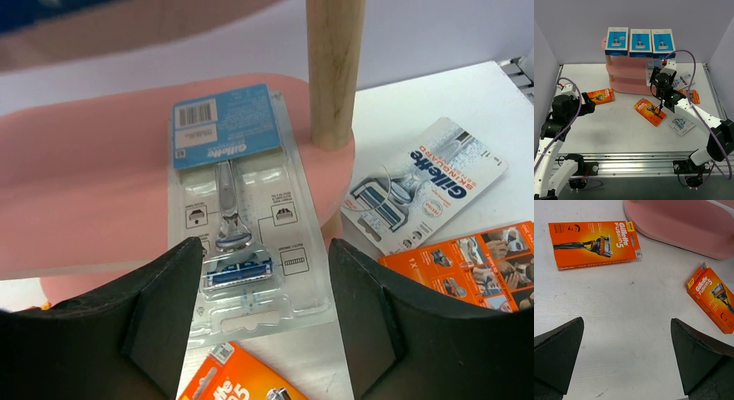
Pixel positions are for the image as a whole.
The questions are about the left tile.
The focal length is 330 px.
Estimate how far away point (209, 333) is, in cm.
19.4
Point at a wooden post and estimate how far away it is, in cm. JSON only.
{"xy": [334, 75], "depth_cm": 18.9}
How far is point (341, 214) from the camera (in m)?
0.415
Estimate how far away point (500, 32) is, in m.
0.474
